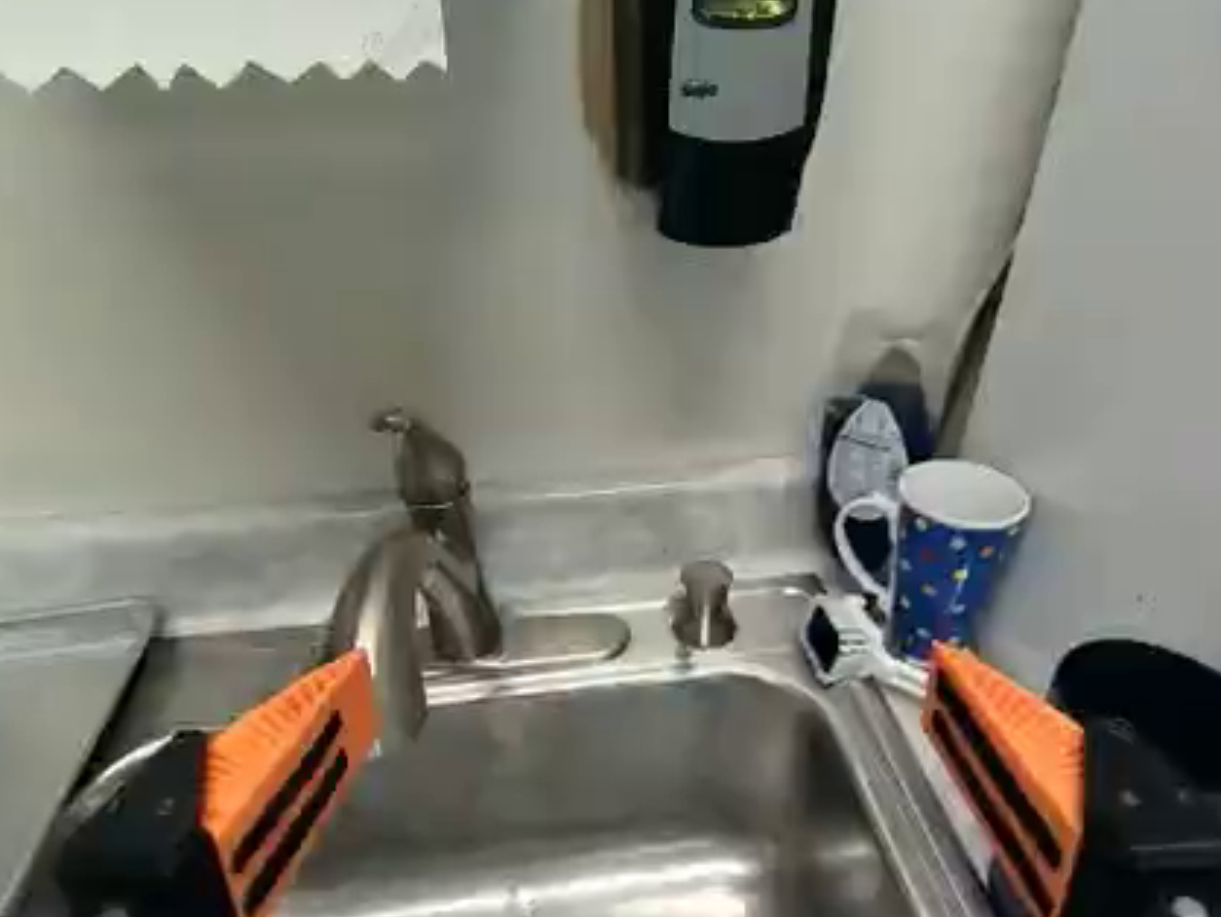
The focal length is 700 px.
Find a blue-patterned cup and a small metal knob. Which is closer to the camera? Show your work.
Blue-patterned cup: pixel (962, 512), depth ≈ 49.9 cm
Small metal knob: pixel (705, 623), depth ≈ 57.2 cm
Compare the depths: 49.9 < 57.2
Closer: blue-patterned cup
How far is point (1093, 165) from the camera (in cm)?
41.5
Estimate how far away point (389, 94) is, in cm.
43.7
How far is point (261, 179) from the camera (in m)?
0.453
